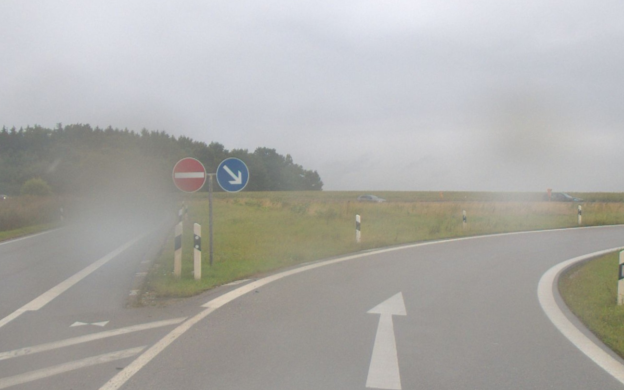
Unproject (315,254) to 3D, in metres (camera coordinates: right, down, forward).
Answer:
(0.10, 1.53, 20.91)

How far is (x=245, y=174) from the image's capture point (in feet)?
57.8

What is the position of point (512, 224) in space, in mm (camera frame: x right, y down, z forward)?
(10312, 1425, 40029)

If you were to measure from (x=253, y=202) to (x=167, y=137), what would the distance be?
7.73 ft

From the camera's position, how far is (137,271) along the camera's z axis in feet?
55.2

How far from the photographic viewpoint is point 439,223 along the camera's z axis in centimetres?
3773

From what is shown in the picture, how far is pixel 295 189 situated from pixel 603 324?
330 inches

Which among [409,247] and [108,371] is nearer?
[108,371]

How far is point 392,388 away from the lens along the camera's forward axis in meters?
6.49

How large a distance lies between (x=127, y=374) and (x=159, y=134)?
10925 millimetres

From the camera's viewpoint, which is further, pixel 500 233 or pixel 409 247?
pixel 500 233

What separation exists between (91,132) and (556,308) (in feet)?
33.4

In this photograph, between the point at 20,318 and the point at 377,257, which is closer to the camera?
the point at 20,318

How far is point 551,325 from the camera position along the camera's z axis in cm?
1047

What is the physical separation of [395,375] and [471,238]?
76.3 ft

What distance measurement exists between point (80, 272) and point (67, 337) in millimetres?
7928

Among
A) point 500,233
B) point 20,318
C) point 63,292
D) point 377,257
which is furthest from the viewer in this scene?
point 500,233

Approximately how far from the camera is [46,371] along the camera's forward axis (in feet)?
22.2

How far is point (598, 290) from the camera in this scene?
575 inches

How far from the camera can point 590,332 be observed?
33.0 ft

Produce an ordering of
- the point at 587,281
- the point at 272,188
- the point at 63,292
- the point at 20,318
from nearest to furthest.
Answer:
the point at 20,318 < the point at 63,292 < the point at 587,281 < the point at 272,188

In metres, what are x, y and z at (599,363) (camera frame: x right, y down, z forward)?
(2.94, 1.64, 7.93)

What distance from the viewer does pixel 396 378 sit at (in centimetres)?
689
